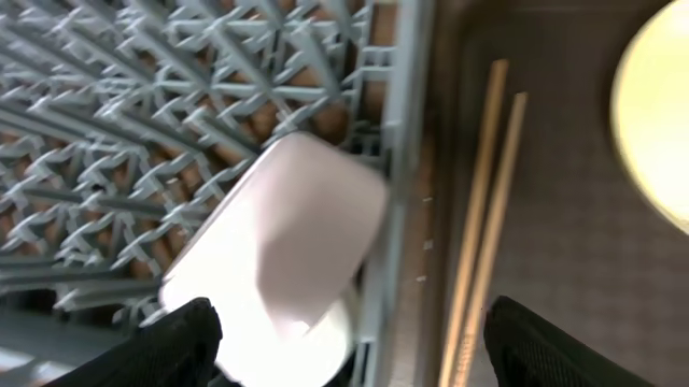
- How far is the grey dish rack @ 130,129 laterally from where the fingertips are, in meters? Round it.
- left by 0.18 meters
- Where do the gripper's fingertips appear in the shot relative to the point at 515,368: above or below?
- above
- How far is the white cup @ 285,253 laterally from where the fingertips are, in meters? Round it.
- left by 0.02 meters
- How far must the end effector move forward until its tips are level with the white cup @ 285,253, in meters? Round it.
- ~0.03 meters
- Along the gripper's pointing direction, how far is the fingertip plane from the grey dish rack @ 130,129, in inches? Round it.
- ~8 inches
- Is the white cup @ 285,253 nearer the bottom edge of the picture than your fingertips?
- no
